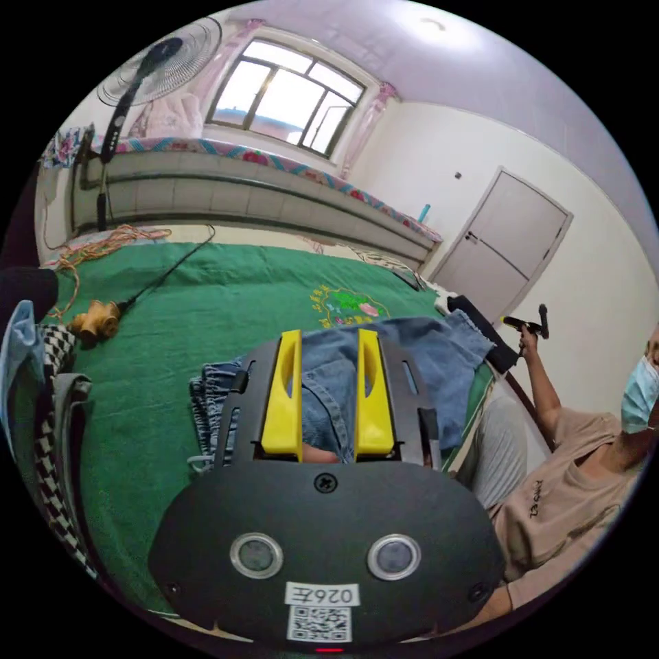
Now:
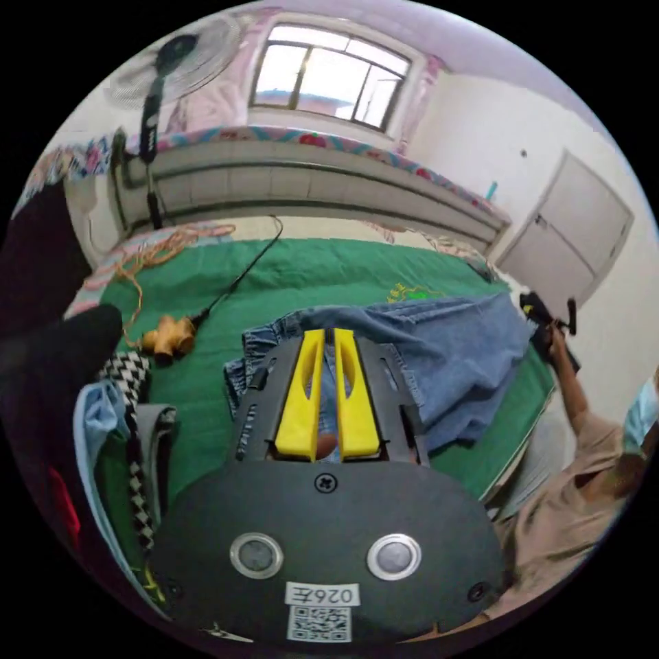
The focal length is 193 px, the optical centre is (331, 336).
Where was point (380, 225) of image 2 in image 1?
[311, 239]
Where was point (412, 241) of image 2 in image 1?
[341, 253]
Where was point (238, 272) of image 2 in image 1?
[167, 268]
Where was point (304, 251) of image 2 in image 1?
[232, 253]
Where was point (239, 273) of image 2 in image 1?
[167, 268]
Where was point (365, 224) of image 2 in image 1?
[296, 237]
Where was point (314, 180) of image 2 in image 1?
[253, 197]
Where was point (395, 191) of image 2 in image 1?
[330, 211]
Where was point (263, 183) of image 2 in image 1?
[205, 197]
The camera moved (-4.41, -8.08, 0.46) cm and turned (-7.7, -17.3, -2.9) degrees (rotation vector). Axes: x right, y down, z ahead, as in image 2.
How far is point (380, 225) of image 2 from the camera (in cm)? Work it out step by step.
Match in image 1: (311, 239)
Lens distortion: too large to triangulate
Estimated depth: about 80.3 cm
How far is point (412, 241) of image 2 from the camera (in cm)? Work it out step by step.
Match in image 1: (341, 253)
Lens distortion: too large to triangulate
Estimated depth: about 78.5 cm
